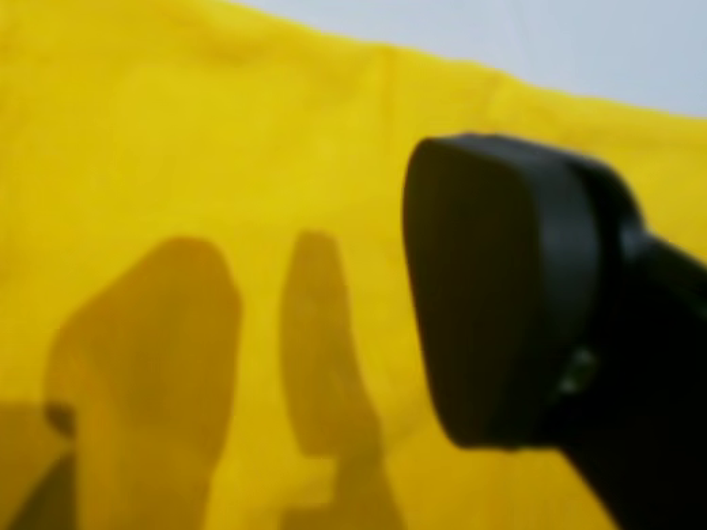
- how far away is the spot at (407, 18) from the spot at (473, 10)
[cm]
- 2.3 cm.
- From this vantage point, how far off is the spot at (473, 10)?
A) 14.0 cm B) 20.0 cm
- B
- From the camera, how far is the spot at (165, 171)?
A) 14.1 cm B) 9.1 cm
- A
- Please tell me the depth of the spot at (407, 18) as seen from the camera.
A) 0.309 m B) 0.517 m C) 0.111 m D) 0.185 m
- D
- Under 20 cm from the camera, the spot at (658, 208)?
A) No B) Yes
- A
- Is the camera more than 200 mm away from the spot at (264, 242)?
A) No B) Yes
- A
